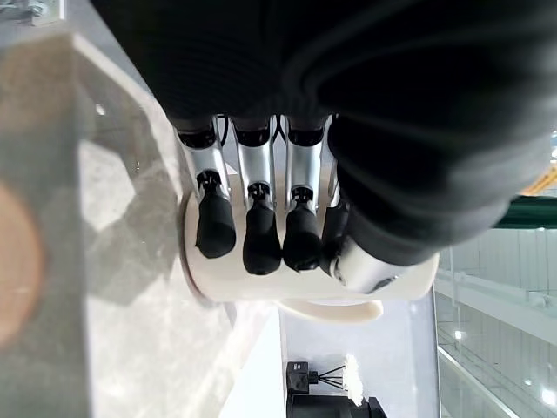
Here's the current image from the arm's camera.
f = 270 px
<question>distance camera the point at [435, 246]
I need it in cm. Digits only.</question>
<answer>7.1</answer>
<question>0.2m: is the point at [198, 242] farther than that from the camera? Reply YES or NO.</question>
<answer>NO.</answer>
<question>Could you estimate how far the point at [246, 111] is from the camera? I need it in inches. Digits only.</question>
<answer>3.1</answer>
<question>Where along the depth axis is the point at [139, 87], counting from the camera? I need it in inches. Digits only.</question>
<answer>5.2</answer>
